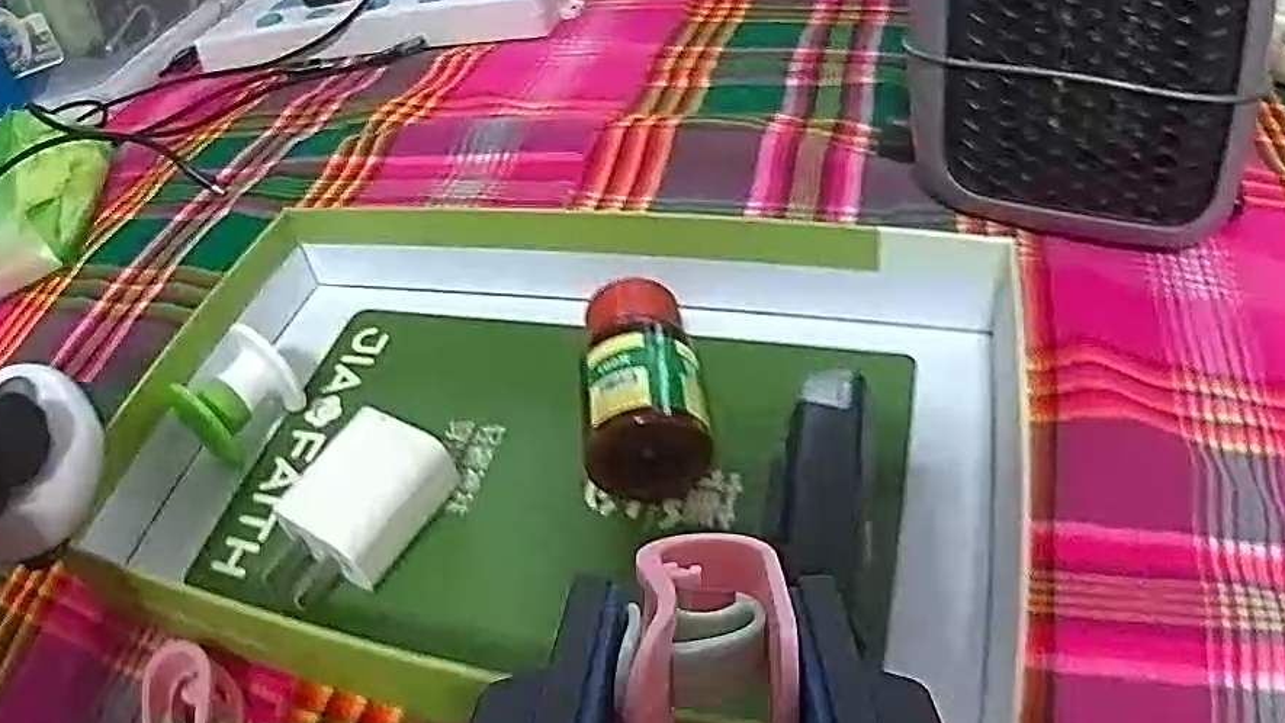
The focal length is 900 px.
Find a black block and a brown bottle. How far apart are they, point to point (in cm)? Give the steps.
Black block: at (821, 475), depth ≈ 19.1 cm
Brown bottle: at (643, 394), depth ≈ 20.7 cm
Offset in the image plane ≈ 4.3 cm
Depth offset = 20.7 - 19.1 = 1.6 cm
Straight-line distance = √(offset in the image plane² + depth offset²) = √(4.3² + 1.6²) = 4.6 cm
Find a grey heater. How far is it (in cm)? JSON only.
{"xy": [1089, 90], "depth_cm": 24.0}
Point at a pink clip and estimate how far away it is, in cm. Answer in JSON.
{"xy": [704, 619], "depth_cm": 11.5}
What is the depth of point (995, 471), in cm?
21.2
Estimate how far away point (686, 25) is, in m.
0.444
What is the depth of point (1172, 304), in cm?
26.0
